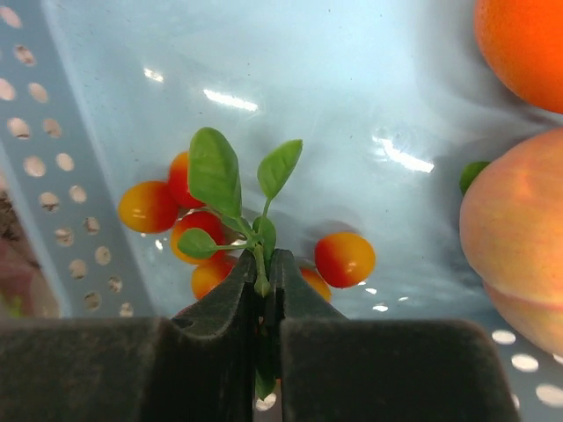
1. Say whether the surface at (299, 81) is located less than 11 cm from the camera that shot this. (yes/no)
No
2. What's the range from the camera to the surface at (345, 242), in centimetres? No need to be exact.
Around 15 cm.
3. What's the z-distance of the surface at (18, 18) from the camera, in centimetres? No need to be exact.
It's roughly 14 cm from the lens.
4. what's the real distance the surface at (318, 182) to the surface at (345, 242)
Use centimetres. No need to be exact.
Somewhere around 3 cm.
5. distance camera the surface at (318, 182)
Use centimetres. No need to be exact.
16 cm from the camera.
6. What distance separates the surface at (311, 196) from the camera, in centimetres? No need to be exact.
Its depth is about 16 cm.
